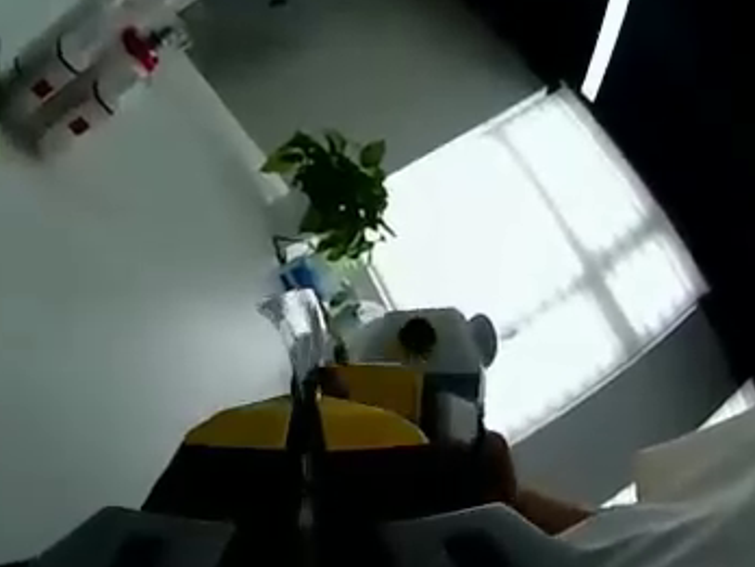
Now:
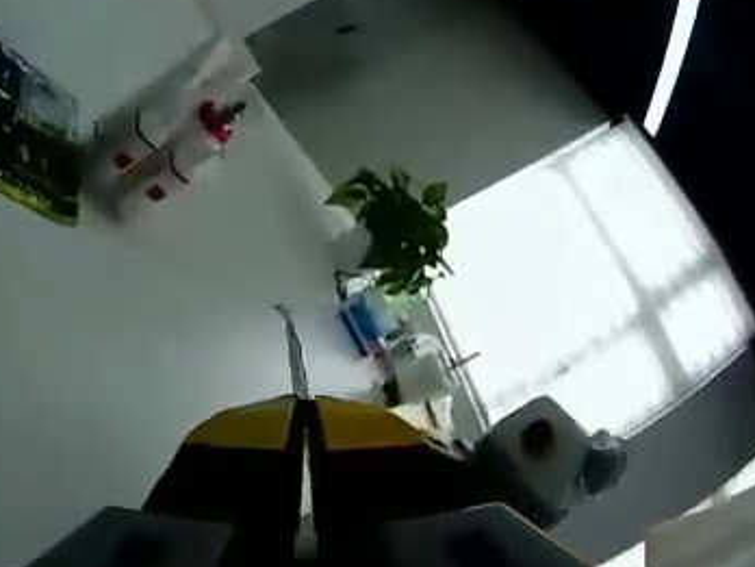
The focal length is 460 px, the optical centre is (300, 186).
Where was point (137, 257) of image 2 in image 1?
[60, 199]
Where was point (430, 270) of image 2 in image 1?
[371, 233]
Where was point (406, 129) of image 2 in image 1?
[341, 99]
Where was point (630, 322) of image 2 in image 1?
[575, 284]
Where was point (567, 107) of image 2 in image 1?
[503, 76]
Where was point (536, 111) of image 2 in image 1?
[472, 80]
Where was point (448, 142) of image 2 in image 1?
[383, 111]
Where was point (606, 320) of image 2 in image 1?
[551, 283]
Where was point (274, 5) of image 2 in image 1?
out of view
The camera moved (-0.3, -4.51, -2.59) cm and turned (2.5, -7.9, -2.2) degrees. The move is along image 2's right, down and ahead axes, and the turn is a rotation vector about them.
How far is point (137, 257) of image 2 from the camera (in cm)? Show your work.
Same point in image 1: (60, 199)
Lens distortion: too large to triangulate
Estimated depth ≈ 39.9 cm
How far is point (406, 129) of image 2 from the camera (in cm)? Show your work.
Same point in image 1: (341, 99)
Lens distortion: small
Without the rotation = (341, 99) rotated by (-2.5, 7.9, 2.2) degrees = (409, 121)
Shift in y = 121 - 129 = -8 px, too small to triangulate
Estimated depth ≈ 287.6 cm
